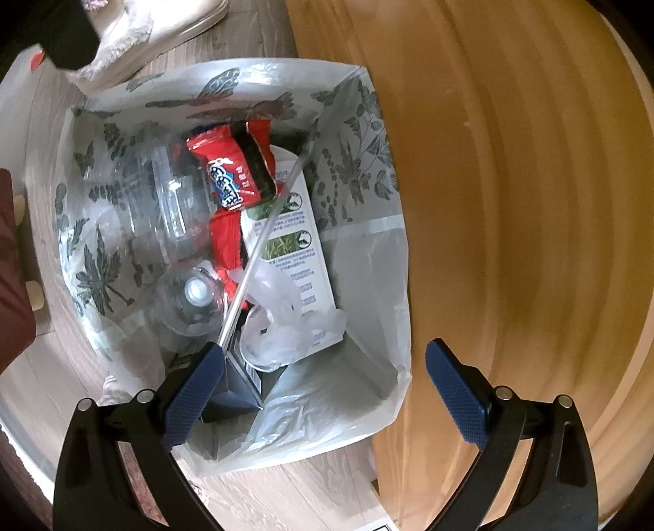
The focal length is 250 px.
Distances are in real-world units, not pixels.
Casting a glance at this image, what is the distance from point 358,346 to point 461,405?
0.546 ft

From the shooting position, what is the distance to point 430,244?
0.438ft

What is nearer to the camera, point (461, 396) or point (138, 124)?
point (461, 396)

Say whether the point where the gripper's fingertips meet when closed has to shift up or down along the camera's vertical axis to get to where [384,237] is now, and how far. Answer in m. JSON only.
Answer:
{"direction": "up", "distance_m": 0.058}

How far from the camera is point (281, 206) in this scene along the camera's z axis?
0.219 meters

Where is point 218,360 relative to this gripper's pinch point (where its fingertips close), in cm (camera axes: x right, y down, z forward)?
(-4.9, 0.4, -2.9)

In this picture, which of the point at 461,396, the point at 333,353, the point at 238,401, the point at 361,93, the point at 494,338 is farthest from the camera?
the point at 333,353

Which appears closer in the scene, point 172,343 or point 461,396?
point 461,396

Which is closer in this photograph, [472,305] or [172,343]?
[472,305]

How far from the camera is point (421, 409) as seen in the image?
0.613 feet

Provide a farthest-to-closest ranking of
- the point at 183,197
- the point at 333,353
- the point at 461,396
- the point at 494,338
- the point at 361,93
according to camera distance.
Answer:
the point at 333,353, the point at 183,197, the point at 361,93, the point at 494,338, the point at 461,396

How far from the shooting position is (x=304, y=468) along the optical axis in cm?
42.9

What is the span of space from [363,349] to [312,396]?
0.064 metres

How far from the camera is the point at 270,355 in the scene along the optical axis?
190 millimetres

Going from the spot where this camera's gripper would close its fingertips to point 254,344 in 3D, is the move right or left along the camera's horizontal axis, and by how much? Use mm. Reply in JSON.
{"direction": "left", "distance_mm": 56}

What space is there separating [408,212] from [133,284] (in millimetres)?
199

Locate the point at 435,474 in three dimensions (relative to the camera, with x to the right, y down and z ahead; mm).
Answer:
(114, 212, 178)

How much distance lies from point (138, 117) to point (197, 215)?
87mm

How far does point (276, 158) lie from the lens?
21.2cm

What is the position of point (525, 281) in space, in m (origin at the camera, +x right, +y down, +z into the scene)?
(0.082, 0.004, 0.079)

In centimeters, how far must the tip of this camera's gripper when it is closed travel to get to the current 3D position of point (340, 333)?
13.2

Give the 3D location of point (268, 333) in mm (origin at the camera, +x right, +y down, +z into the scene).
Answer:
(-44, 49, 190)

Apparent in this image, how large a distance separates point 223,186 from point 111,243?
0.094m

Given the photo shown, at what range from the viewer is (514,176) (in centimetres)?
7.1

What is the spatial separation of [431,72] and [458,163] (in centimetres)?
4.8

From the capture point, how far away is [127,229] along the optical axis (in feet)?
0.499

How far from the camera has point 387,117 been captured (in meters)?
0.128
